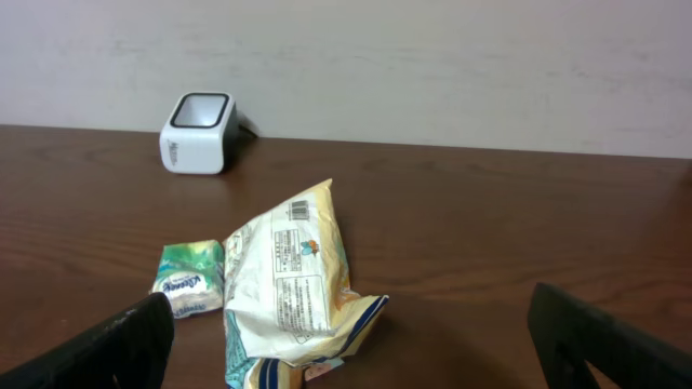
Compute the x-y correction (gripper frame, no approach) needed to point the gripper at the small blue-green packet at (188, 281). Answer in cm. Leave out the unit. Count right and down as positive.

-12.3, 10.7

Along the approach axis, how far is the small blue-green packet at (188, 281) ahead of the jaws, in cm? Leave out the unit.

14.9

